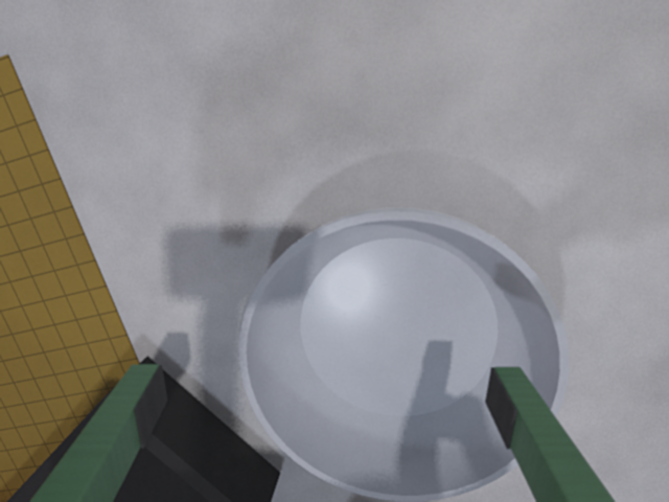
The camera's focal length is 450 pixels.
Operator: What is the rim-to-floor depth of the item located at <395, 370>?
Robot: 0.03 meters
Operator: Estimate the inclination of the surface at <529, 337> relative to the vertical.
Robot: 32°
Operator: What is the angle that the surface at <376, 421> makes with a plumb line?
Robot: 49°
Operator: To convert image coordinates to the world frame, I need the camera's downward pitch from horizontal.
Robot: 72°
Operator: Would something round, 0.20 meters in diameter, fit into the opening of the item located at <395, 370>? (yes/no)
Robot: No
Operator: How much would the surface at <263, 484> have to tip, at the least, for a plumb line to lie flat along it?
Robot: 0°
